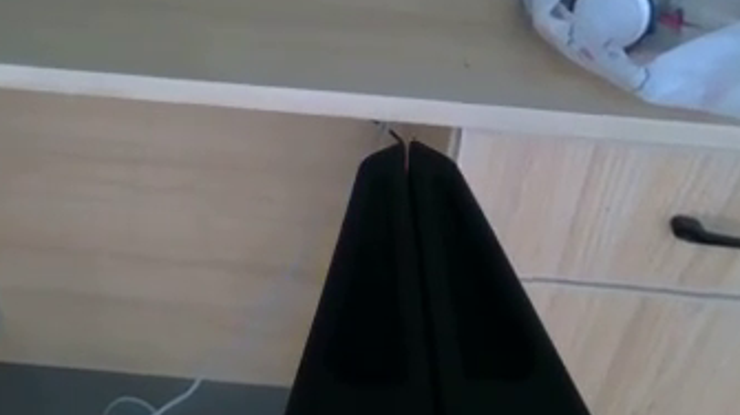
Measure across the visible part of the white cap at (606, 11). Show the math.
True size ≈ 5.6 cm
Edges: (575, 11), (652, 11)
Size in pixels = 652 - 575 = 77 px
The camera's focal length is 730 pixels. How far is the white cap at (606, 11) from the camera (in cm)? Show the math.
Depth = focal length × true size / size in pixels = 730 × 5.6 / 77 = 53.1 cm
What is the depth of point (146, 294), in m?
1.29
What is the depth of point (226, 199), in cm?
115.0
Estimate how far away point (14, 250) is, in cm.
123.0
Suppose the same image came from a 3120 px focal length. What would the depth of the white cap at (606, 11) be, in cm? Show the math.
Depth = focal length × true size / size in pixels = 3120 × 5.6 / 77 = 226.9 cm
